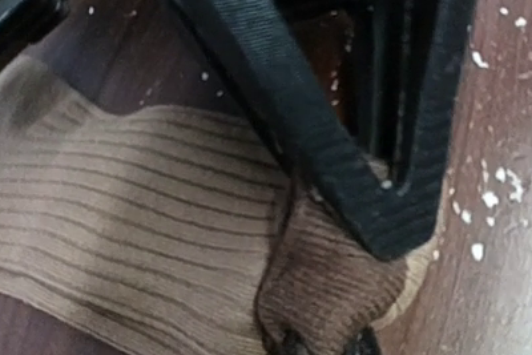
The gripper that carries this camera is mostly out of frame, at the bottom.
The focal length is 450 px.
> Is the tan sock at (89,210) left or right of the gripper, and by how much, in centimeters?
Left: 7.6 centimeters.
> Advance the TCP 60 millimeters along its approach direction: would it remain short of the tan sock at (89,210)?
No.
